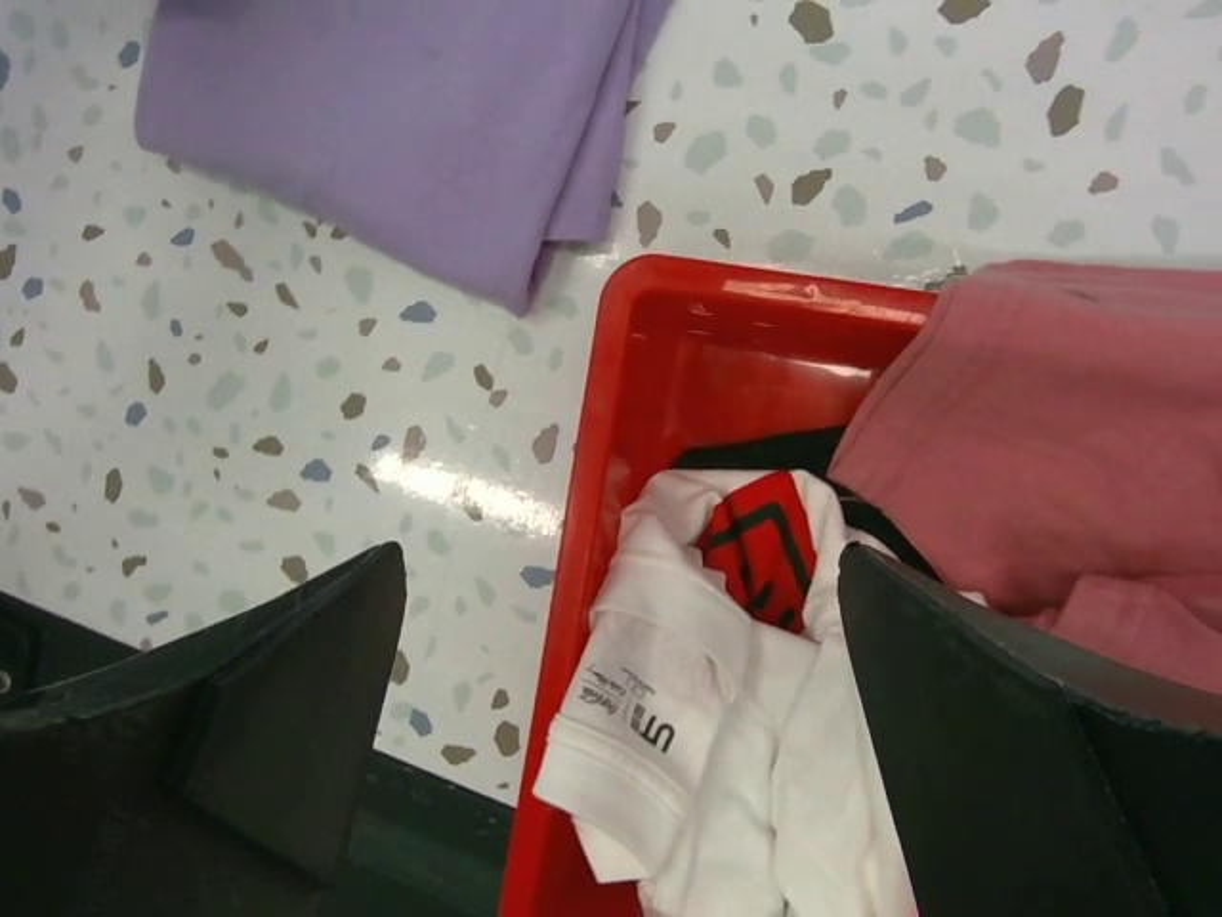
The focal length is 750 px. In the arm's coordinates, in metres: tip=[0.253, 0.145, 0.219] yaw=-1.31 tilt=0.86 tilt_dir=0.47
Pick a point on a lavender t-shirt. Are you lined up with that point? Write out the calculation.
Lavender t-shirt: pixel (401, 115)
Where the gripper would land if lowered vertically: (724, 495)
Gap right in the image ≈ -0.157 m
Gap up in the image ≈ 0.182 m
Image right, in the arm's axes = (cos(yaw), sin(yaw)) = (cos(-1.31), sin(-1.31)) = (0.258, -0.966)
Image up, in the arm's axes = (-sin(yaw), cos(yaw)) = (0.966, 0.258)
Move = gap right × image right + gap up × image up = -0.157 × (0.258, -0.966) + 0.182 × (0.966, 0.258) = (0.135, 0.199) m
Target = tip + move = (0.253, 0.145) + (0.135, 0.199) = (0.388, 0.344) m
Distance to move = √(0.135² + 0.199²) = 0.240 m
Lined up (within 0.02 m)? 0.240 ≥ 0.02, so no
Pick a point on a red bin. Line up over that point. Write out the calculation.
Red bin: pixel (631, 381)
Where the gripper would land if lowered vertically: (724, 495)
Gap right in the image ≈ -0.031 m
Gap up in the image ≈ 0.048 m
Image right, in the arm's axes = (cos(yaw), sin(yaw)) = (cos(-1.31), sin(-1.31)) = (0.258, -0.966)
Image up, in the arm's axes = (-sin(yaw), cos(yaw)) = (0.966, 0.258)
Move = gap right × image right + gap up × image up = -0.031 × (0.258, -0.966) + 0.048 × (0.966, 0.258) = (0.038, 0.042) m
Target = tip + move = (0.253, 0.145) + (0.038, 0.042) = (0.291, 0.187) m
Distance to move = √(0.038² + 0.042²) = 0.057 m
Lined up already (within 0.02 m)? 0.057 ≥ 0.02, so no
